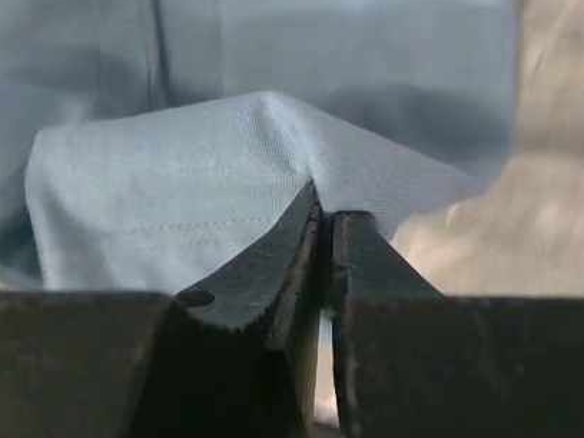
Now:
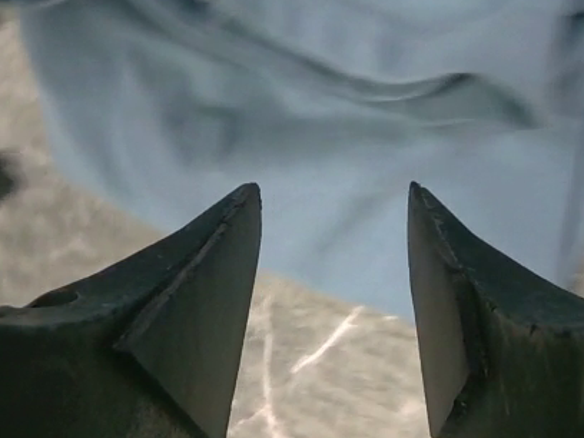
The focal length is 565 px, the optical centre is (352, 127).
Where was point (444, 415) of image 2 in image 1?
on the gripper
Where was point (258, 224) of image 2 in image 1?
on the gripper
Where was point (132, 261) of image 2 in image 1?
on the gripper
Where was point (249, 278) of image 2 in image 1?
on the gripper
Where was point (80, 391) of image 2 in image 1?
on the gripper
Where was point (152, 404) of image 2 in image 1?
on the gripper
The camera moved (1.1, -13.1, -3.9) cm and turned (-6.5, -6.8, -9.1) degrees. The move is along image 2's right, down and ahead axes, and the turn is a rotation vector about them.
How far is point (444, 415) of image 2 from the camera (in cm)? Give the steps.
Same point in image 1: it moves with the camera, so can't triangulate
Depth: about 8.8 cm
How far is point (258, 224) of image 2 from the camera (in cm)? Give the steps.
Same point in image 1: it moves with the camera, so can't triangulate
Depth: about 14.6 cm
